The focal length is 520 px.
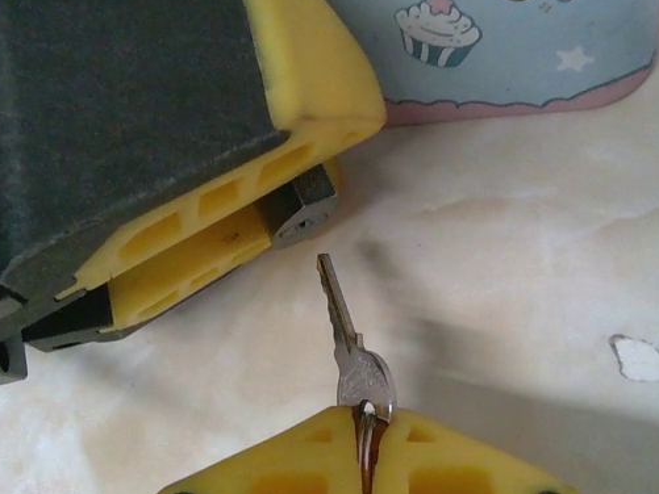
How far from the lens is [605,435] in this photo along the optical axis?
8.2 centimetres

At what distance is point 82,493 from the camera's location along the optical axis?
14.3cm

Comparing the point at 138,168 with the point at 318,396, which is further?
the point at 318,396

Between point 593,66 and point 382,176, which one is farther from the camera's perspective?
point 382,176

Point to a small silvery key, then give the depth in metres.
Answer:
(347, 338), 0.101 metres

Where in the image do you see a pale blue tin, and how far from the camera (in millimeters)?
(516,16), 97 millimeters

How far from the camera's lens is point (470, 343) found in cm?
10.1

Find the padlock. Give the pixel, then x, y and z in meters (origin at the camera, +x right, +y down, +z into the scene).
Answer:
(301, 212), at (-0.005, -0.007, 0.103)

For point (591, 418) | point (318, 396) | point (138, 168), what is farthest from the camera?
point (318, 396)

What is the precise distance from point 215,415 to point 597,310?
91 millimetres

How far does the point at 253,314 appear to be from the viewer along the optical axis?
13.6 centimetres

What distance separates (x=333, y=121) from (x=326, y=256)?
4.7 cm

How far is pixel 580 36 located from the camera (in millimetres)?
97

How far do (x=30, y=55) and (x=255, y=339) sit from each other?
3.36 inches

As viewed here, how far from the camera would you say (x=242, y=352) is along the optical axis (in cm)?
13.2

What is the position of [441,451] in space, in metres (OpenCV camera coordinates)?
(0.016, 0.030, 0.074)

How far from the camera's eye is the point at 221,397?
130 millimetres

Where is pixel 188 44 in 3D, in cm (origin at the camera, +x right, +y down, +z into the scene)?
(-1.8, -2.7, 6.8)

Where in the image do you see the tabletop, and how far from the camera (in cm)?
(555, 252), 9.9 cm

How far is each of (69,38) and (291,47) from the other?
2.8cm

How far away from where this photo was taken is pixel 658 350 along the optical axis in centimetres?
8.3
